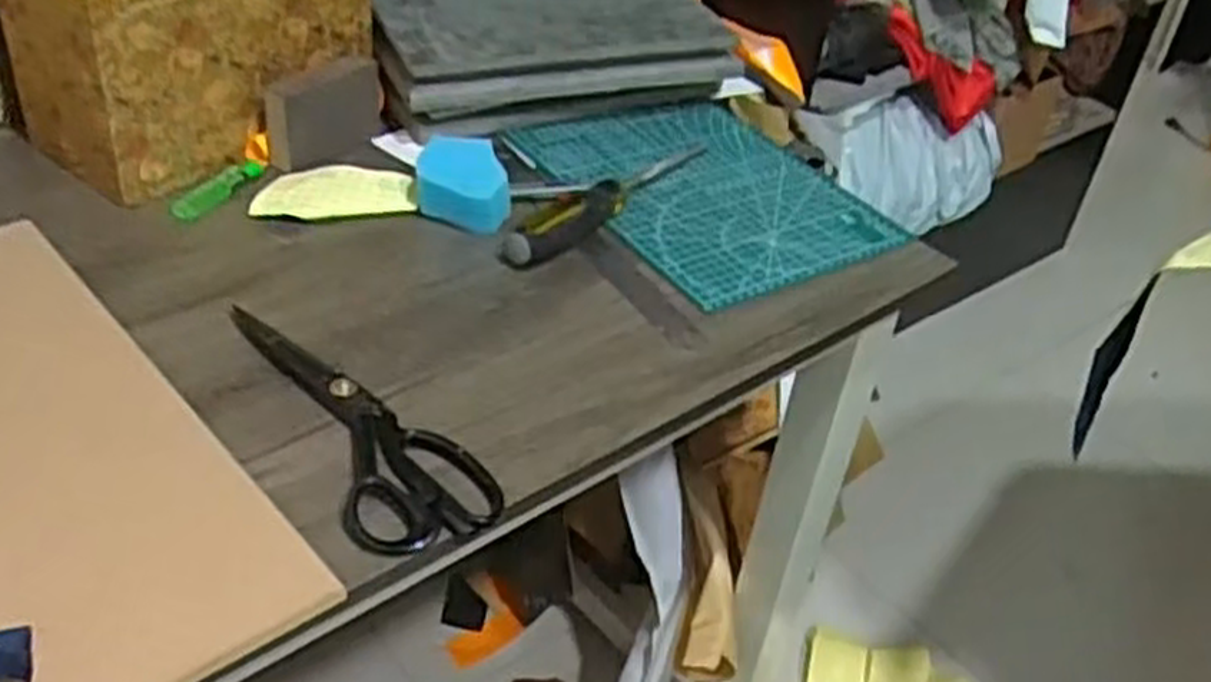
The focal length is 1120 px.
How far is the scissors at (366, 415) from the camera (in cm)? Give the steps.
Edge pixels: (233, 324), (504, 496)
Real size across the view ≈ 19.1 cm
Size in pixels = sqrt((504 - 233)^2 + (496 - 324)^2) = 321 px
Distance from the camera = focal length * real size / size in pixels = 1120 * 19.1 / 321 = 66.6 cm
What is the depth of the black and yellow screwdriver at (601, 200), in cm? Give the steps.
Edge pixels: (511, 195), (706, 151)
Real size across the view ≈ 15.8 cm
Size in pixels = sqrt((706 - 511)^2 + (195 - 151)^2) = 200 px
Distance from the camera = focal length * real size / size in pixels = 1120 * 15.8 / 200 = 88.5 cm
